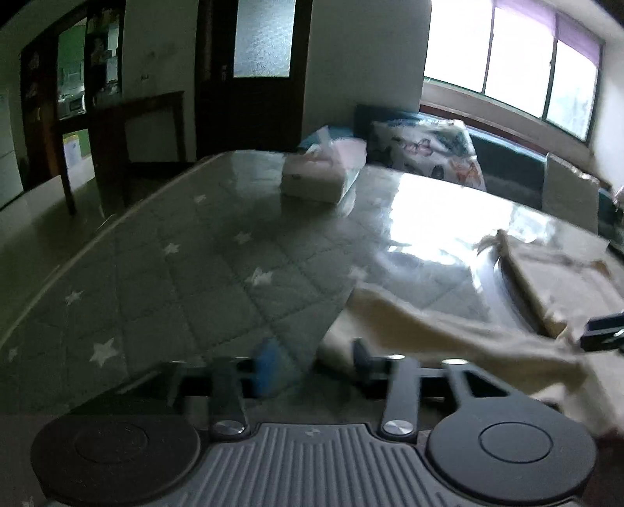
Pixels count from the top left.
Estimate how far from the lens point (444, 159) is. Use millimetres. 1366 mm
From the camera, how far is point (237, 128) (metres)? 2.00 m
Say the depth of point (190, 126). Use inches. 75 in
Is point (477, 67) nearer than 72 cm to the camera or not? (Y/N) N
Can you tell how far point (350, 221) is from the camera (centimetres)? 36 cm
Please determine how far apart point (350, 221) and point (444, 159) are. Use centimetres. 132 cm
